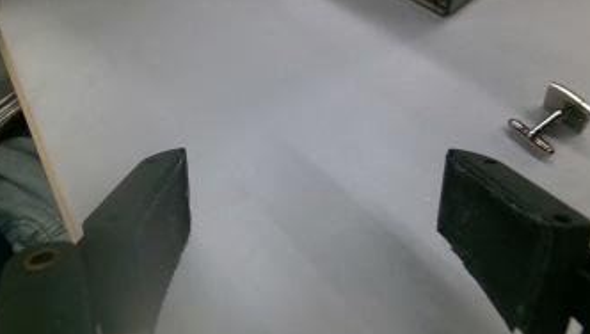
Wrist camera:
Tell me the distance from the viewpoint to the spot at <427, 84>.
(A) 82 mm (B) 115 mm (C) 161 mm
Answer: C
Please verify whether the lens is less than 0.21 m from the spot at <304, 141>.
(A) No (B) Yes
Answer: B
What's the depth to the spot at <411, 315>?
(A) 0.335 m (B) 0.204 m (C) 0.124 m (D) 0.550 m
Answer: C
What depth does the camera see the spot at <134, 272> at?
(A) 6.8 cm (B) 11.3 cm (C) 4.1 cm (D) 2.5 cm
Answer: A
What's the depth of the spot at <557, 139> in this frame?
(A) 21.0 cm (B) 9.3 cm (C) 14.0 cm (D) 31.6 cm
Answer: C
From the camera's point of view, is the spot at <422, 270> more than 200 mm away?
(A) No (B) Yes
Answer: A
